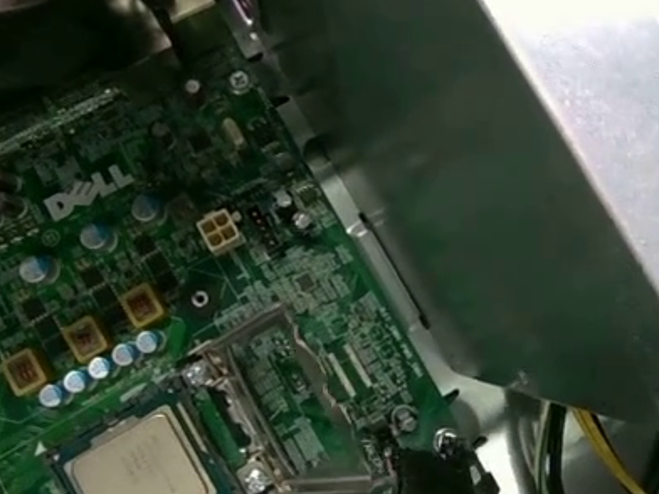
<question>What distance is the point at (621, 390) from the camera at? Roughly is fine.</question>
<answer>10 centimeters</answer>
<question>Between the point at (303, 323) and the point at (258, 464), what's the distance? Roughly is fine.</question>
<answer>4 centimeters</answer>
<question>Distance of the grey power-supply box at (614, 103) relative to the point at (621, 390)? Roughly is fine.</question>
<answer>5 centimeters</answer>
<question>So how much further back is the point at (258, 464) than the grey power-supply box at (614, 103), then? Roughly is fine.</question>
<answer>13 centimeters</answer>
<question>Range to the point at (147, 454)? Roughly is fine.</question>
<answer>20 centimeters</answer>
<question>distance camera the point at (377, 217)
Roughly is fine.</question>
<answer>20 centimeters</answer>
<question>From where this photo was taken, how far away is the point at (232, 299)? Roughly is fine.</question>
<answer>21 centimeters</answer>
